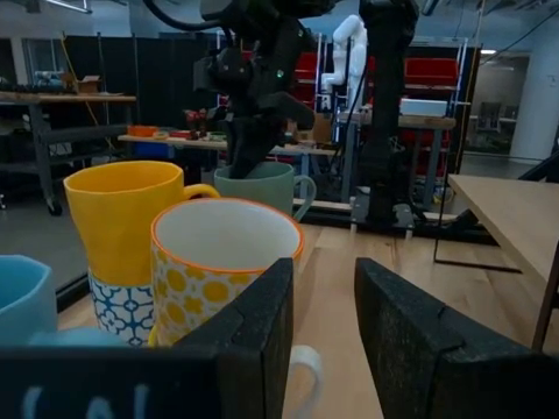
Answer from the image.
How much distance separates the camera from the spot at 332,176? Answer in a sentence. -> Looking through the camera, the spot at 332,176 is about 120.5 in away.
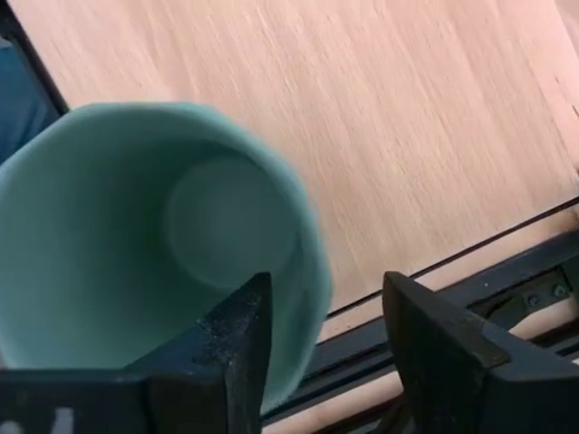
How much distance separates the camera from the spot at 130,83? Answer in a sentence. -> Looking through the camera, the spot at 130,83 is about 13.0 in away.
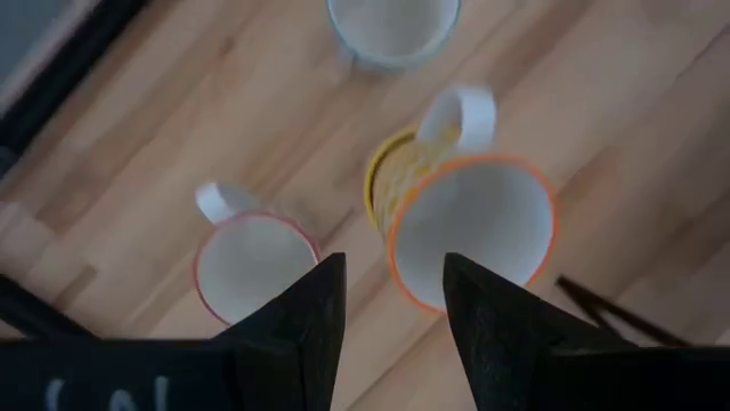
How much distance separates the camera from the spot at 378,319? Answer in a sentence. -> Looking through the camera, the spot at 378,319 is about 15.0 in away.
